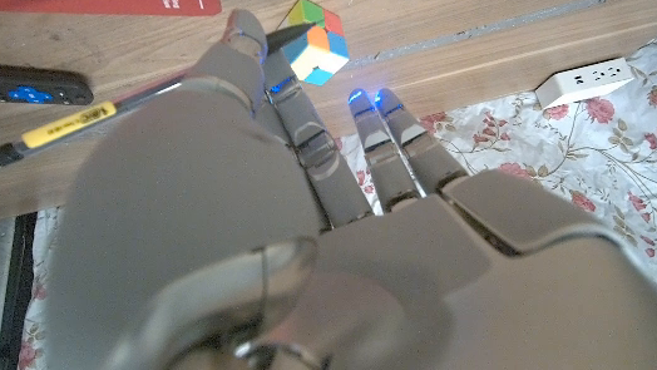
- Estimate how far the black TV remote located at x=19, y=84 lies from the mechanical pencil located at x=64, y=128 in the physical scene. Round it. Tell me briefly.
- Around 0.24 m.
